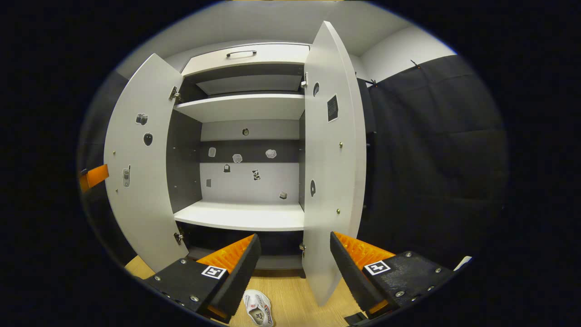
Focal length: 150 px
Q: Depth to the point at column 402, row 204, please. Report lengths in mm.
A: About 661 mm.
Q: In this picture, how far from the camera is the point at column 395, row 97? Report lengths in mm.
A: About 695 mm.
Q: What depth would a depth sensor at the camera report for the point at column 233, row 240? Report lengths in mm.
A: About 553 mm.
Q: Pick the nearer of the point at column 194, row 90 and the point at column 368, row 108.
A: The point at column 194, row 90.
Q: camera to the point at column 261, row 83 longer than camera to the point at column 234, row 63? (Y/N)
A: Y.
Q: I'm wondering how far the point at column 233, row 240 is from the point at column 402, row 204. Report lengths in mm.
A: About 954 mm.
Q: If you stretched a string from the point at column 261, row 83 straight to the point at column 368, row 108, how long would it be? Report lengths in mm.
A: About 666 mm.
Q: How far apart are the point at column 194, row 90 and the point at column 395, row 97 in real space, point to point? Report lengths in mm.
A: About 1176 mm.
